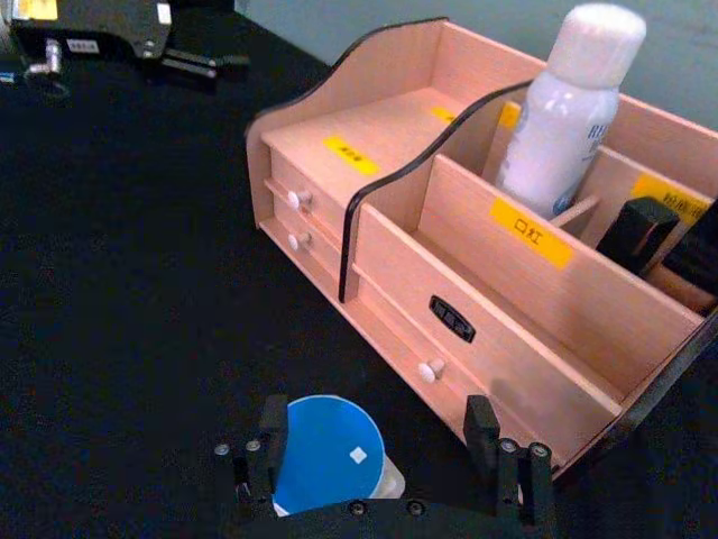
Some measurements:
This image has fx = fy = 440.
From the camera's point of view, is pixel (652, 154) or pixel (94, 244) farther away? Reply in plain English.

Pixel (94, 244), I'd say.

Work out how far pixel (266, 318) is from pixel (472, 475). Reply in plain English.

0.160 metres or so.

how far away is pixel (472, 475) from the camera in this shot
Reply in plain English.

Roughly 0.238 metres.

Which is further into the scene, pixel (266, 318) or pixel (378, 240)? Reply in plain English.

Pixel (266, 318), I'd say.

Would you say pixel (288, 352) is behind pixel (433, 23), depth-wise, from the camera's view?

No

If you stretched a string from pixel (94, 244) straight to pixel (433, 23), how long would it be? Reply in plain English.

They're about 0.316 metres apart.

